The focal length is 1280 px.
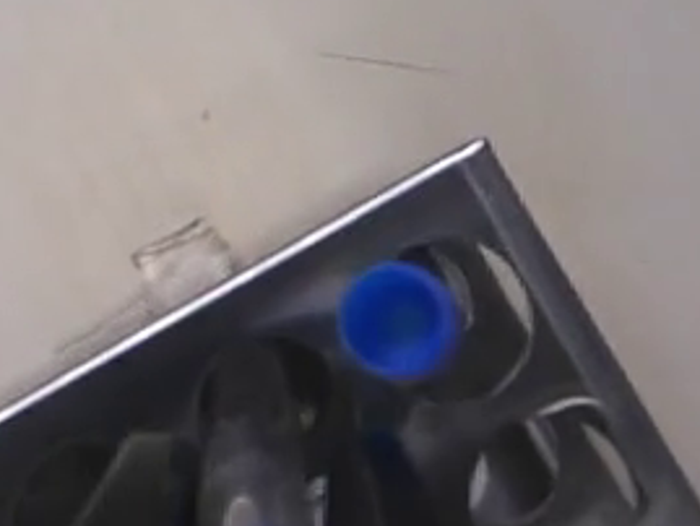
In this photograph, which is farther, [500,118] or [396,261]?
[500,118]

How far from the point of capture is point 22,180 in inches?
9.69

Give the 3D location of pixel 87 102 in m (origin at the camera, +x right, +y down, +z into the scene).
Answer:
(-0.052, -0.031, 0.248)

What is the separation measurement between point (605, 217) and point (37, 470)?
0.14m

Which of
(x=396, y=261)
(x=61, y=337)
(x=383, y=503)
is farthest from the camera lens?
(x=61, y=337)

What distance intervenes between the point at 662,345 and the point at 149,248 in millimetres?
102

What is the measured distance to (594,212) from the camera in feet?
0.84

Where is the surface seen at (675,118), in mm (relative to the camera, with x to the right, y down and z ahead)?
(65, -29, 260)

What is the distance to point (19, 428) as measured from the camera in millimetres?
161

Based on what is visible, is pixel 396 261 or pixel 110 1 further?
pixel 110 1

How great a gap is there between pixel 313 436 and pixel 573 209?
0.11 metres

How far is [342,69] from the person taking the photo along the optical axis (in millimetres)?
254

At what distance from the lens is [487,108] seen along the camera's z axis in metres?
0.26

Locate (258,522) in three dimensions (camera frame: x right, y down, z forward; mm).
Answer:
(-8, 23, 114)

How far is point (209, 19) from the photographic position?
0.25m

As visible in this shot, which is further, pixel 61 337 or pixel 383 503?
pixel 61 337

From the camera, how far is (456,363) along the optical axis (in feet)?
0.55

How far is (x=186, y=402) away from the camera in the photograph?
163 mm

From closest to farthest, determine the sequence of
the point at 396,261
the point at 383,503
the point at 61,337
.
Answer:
the point at 383,503, the point at 396,261, the point at 61,337

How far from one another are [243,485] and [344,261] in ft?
0.16

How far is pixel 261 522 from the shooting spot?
114 millimetres

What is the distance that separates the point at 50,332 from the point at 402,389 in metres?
0.10

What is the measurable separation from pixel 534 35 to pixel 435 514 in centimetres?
17.4
